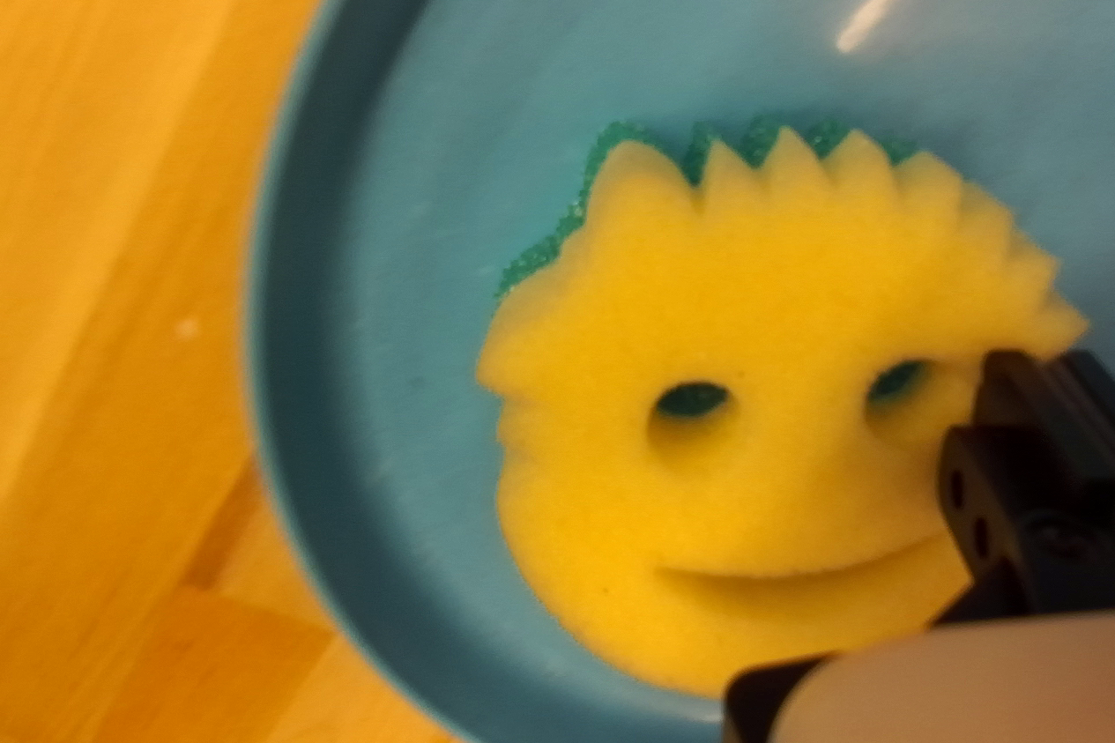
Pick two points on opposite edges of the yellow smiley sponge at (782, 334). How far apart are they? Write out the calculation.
Physical size: about 10.0 cm
Edges: (627, 672), (873, 139)
Size in pixels = sqrt((873 - 627)^2 + (672 - 139)^2) = 587 px
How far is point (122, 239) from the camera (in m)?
0.159
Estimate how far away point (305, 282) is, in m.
0.158
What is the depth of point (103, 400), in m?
0.173
